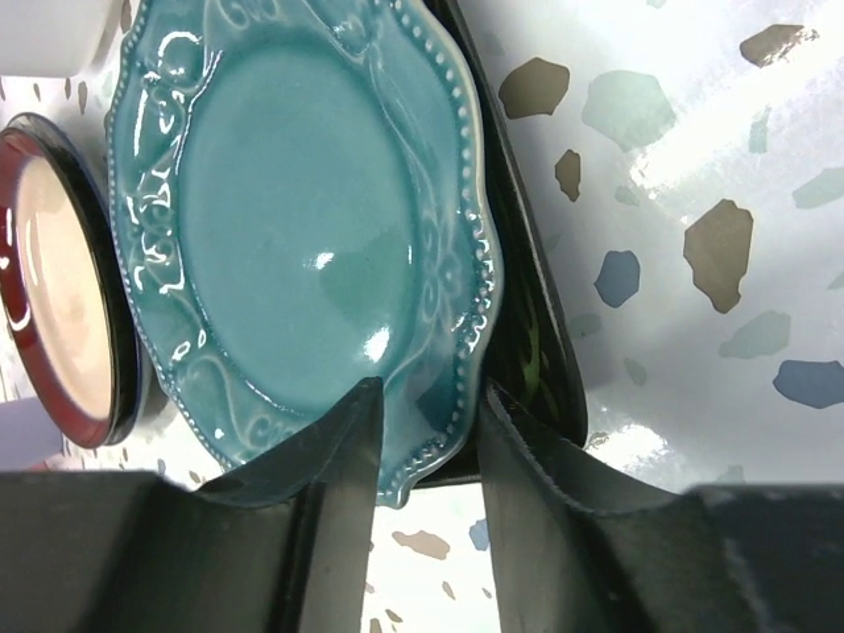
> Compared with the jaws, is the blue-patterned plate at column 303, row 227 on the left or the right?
left
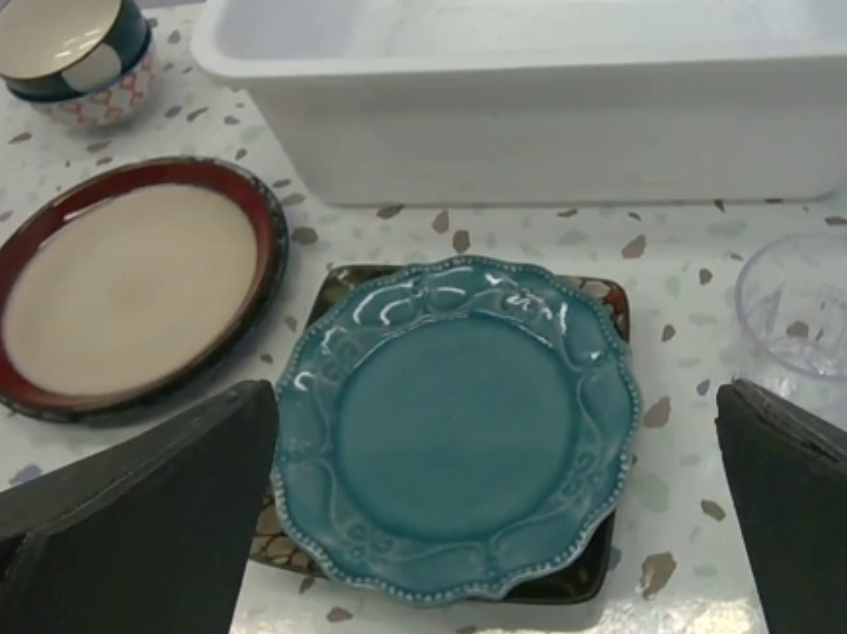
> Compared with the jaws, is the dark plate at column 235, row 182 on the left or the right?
left
